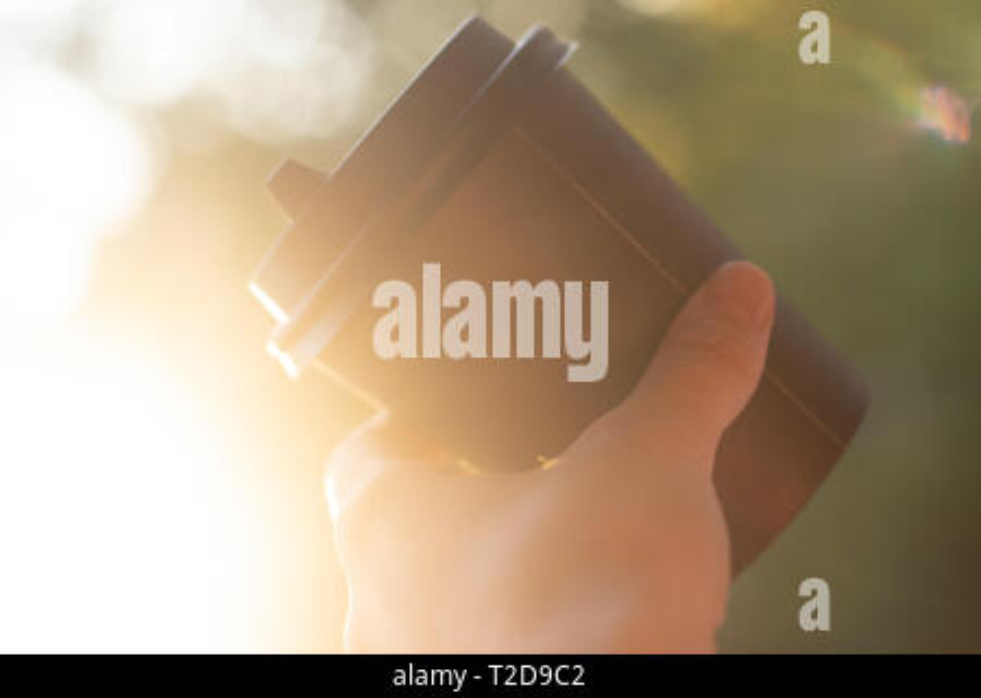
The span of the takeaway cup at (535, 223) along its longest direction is 13.0cm.
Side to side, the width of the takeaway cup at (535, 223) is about 7.5cm.
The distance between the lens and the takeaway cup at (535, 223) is 29.0cm.
